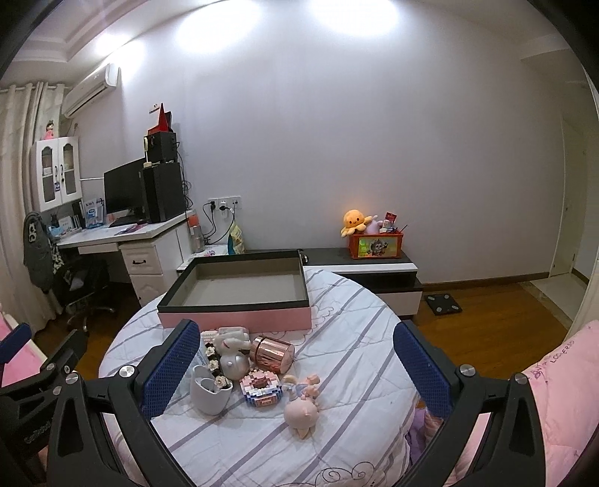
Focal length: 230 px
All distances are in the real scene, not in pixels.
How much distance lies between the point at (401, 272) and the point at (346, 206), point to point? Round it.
0.6 m
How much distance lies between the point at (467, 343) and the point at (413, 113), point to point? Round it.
1.6 m
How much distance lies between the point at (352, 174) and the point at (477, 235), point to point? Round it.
1.2 m
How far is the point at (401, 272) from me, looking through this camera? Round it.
1.2 m
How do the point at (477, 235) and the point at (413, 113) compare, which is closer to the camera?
the point at (413, 113)
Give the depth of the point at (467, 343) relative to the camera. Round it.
1.1 m
